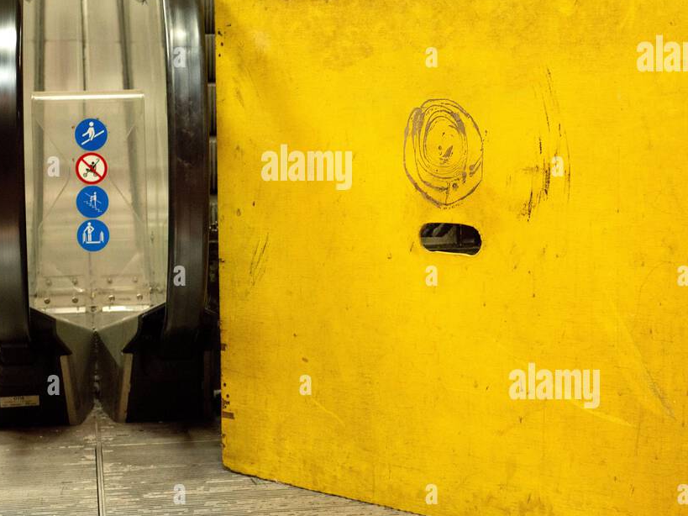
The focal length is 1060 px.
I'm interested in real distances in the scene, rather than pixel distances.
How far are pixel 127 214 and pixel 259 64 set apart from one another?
100 centimetres

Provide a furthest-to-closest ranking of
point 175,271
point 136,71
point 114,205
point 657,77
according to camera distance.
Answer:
point 136,71 > point 114,205 > point 175,271 > point 657,77

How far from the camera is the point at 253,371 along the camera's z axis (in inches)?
114

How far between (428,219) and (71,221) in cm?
142

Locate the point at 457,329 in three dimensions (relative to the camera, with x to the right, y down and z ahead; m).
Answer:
(0.28, 0.17, 2.61)

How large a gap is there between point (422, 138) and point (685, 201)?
634 millimetres

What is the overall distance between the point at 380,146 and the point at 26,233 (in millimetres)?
1080

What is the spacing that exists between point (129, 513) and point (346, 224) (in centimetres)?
90

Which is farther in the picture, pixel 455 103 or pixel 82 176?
pixel 82 176

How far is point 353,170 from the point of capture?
107 inches

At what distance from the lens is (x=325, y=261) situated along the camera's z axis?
2.77 metres

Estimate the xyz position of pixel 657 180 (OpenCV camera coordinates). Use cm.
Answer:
(70, -17, 240)

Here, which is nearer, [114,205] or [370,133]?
[370,133]

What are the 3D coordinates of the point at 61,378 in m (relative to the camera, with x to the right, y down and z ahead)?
(-0.87, 0.37, 3.27)

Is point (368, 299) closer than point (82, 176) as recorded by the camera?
Yes

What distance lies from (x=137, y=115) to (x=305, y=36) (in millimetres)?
1002

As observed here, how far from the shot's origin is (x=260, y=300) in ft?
9.44

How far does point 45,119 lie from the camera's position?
3.49m

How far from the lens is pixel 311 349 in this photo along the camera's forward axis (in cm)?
281

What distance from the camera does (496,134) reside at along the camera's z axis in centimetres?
253

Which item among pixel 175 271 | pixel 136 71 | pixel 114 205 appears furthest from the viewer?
pixel 136 71

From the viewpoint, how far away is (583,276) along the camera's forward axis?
2477 millimetres

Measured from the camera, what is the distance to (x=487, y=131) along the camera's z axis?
2.54 m
